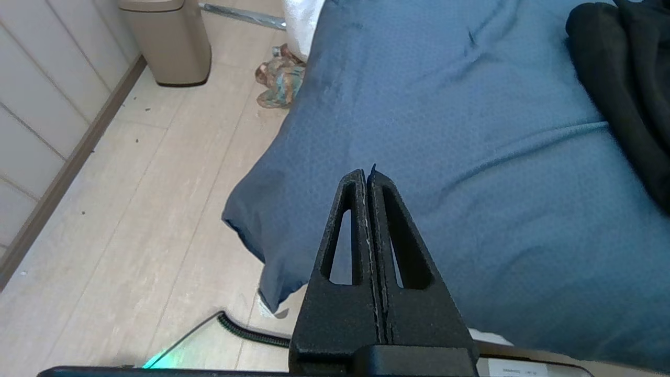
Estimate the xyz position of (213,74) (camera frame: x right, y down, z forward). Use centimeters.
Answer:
(-51.9, -51.4, 144.6)

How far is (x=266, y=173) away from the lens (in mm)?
421

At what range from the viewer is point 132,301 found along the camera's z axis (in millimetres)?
1046

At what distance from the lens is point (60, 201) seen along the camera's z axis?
47.07 inches

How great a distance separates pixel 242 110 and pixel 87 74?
0.552 meters

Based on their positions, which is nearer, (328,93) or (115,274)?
(328,93)

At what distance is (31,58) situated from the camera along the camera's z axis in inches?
40.22

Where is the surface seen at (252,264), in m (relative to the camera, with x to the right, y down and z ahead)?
(-0.270, 0.225, 1.105)

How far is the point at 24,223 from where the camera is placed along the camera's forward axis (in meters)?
1.139

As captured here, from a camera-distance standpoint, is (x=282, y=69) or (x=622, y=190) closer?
(x=622, y=190)

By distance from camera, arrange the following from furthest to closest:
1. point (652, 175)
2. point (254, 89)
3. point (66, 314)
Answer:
point (254, 89) → point (66, 314) → point (652, 175)

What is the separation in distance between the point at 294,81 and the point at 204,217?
0.567 m

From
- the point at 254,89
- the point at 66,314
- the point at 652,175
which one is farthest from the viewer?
the point at 254,89

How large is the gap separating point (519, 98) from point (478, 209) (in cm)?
14.9

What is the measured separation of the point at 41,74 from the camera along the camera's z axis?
1.063 metres

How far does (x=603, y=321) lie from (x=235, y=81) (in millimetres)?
1420

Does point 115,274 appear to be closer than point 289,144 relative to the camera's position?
No

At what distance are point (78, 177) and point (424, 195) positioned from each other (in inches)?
53.72

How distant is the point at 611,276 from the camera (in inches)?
13.53

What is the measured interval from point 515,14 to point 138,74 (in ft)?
4.970

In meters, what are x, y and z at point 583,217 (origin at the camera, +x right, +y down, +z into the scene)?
(0.248, 0.022, 0.336)

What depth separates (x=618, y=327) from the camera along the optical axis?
369mm

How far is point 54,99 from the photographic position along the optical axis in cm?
113.1
